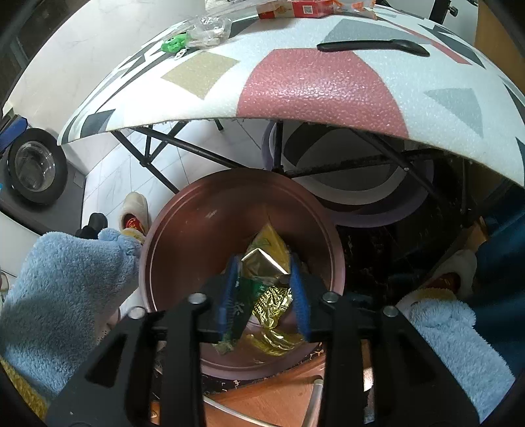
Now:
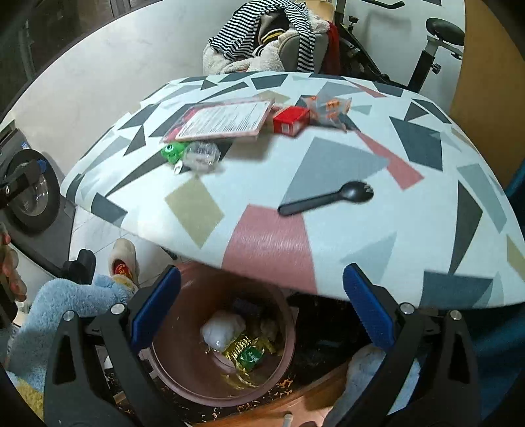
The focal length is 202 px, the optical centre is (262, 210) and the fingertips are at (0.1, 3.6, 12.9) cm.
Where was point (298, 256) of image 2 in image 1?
[360, 80]
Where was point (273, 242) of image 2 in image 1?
[317, 72]
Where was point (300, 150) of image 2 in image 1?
[330, 22]
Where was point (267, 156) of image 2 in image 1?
[290, 26]
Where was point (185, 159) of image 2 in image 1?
[189, 41]
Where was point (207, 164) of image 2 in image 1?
[216, 36]
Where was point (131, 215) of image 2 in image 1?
[120, 107]
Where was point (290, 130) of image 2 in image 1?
[314, 11]
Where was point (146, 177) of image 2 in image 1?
[143, 75]
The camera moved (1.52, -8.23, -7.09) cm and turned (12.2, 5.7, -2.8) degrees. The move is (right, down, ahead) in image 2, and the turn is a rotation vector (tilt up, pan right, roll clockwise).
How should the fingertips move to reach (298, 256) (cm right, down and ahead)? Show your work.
Same point in image 1: (360, 80)
Lens distortion: too large to triangulate
Depth ≈ 16.4 cm
Right of the camera = (x - centre x) × depth / focal length = (298 - 262) × 16.4 / 202 = 2.9 cm
Down from the camera = (y - centre y) × depth / focal length = (256 - 210) × 16.4 / 202 = 3.7 cm
Offset = (right, down, depth) - fingertips = (2.9, 3.7, 16.4) - (0.1, 3.6, 12.9) = (2.8, 0.1, 3.5) cm
Would closing now pinch that exact spot? no
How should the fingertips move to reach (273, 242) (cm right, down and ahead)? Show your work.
Same point in image 1: (317, 72)
Lens distortion: too large to triangulate
Depth ≈ 17.3 cm
Right of the camera = (x - centre x) × depth / focal length = (273 - 262) × 17.3 / 202 = 0.9 cm
Down from the camera = (y - centre y) × depth / focal length = (242 - 210) × 17.3 / 202 = 2.7 cm
Offset = (right, down, depth) - fingertips = (0.9, 2.7, 17.3) - (0.1, 3.6, 12.9) = (0.8, -0.9, 4.4) cm
Would closing now pinch that exact spot? no
